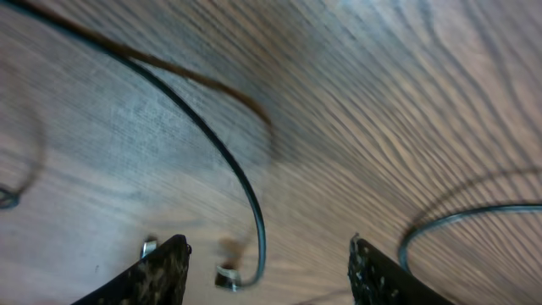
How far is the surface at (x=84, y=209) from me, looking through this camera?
The depth of the surface at (x=84, y=209) is 0.160 m.
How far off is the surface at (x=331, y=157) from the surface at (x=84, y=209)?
Between the surface at (x=84, y=209) and the surface at (x=331, y=157), the distance is 0.145 m.
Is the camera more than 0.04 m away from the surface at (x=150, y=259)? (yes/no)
yes
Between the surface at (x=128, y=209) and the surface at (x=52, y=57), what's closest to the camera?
Of the surface at (x=128, y=209) and the surface at (x=52, y=57), the one in front from the camera's view is the surface at (x=52, y=57).
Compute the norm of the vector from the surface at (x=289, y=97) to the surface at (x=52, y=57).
As the crow flies, the surface at (x=289, y=97) to the surface at (x=52, y=57) is 0.095 m.
